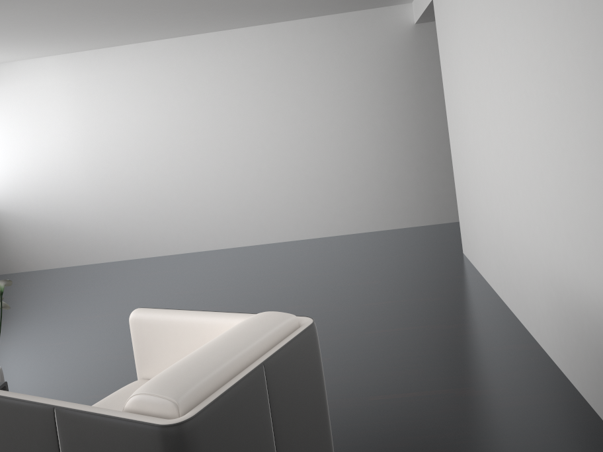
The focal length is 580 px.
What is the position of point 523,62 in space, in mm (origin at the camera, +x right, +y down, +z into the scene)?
(1055, -774, 2688)

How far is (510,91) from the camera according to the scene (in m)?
2.97

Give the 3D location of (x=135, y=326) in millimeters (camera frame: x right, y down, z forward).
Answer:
(-685, 409, 2484)

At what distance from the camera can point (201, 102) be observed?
260 inches

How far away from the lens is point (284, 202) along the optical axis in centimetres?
673

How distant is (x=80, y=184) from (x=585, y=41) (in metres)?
6.11

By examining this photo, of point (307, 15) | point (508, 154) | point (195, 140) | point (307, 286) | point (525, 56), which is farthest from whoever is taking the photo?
point (195, 140)

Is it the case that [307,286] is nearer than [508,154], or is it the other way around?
[508,154]

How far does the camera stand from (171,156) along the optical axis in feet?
22.1

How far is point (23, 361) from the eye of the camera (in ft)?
13.3

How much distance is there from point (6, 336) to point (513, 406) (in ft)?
12.4

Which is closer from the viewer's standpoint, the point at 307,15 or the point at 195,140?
the point at 307,15

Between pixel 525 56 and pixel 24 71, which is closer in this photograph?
pixel 525 56

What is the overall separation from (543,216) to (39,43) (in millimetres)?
5203

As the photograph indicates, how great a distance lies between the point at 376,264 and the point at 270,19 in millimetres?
2889

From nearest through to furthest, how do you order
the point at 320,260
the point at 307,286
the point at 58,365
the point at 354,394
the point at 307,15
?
the point at 354,394, the point at 58,365, the point at 307,286, the point at 320,260, the point at 307,15

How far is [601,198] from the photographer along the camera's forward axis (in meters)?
2.07

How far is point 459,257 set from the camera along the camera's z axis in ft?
16.9

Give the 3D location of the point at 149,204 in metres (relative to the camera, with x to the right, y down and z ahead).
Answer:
(-1.78, -0.26, 6.87)

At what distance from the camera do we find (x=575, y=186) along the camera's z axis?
2.30m

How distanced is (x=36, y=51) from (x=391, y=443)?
5.72m

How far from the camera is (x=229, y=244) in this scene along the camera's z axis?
6.88m

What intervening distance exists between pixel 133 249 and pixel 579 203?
5635 mm
